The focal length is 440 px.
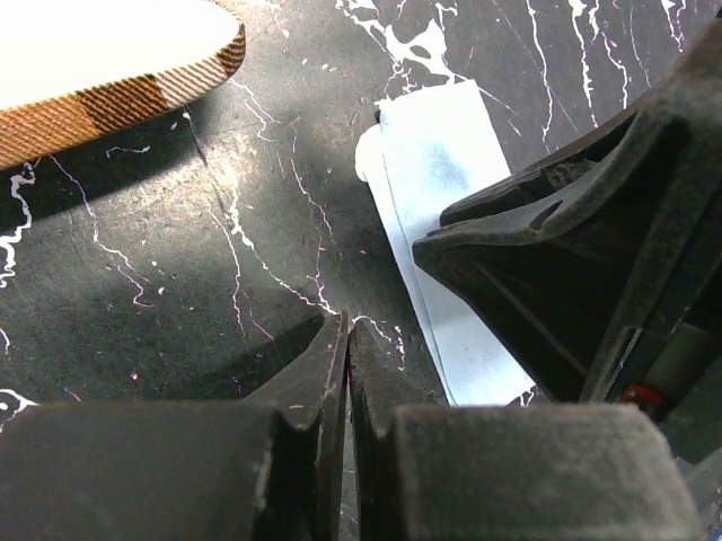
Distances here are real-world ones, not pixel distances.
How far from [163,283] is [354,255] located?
7.0 centimetres

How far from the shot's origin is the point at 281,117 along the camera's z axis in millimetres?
160

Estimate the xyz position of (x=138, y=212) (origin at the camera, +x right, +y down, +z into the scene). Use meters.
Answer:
(-0.070, -0.020, 0.144)

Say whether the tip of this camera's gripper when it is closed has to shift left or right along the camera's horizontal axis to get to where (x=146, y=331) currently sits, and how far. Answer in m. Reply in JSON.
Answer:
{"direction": "left", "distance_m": 0.067}

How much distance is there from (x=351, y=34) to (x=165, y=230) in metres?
0.101

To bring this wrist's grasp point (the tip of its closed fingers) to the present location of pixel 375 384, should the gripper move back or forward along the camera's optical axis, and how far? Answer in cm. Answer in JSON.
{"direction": "back", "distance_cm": 6.1}

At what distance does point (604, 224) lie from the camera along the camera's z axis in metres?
0.087

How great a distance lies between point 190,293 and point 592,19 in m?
0.227

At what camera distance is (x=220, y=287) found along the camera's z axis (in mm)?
154

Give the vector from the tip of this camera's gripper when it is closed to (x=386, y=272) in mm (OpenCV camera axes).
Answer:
(15, -19, 29)

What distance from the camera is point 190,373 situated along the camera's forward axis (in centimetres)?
15.2

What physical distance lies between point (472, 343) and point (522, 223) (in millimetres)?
96

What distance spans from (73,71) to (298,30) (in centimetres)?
8.5

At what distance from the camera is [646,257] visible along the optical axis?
0.248 feet

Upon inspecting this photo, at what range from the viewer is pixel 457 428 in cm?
3.3

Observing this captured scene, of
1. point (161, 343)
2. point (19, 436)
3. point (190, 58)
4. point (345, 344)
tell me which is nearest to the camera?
point (19, 436)

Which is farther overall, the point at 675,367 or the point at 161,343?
the point at 161,343

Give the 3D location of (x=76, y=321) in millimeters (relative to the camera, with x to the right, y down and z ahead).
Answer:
(-87, 15, 138)

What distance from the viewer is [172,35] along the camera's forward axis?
10.9cm

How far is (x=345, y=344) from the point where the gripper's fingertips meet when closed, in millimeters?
25

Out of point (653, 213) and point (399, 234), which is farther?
point (399, 234)

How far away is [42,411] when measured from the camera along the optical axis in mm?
34

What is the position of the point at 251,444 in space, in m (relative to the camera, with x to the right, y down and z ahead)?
(-0.008, 0.013, 0.033)

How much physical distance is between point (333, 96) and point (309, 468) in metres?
0.147

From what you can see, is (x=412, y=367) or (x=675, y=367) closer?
(x=675, y=367)

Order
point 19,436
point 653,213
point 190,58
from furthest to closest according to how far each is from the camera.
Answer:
point 190,58 → point 653,213 → point 19,436

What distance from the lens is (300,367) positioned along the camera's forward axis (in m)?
0.099
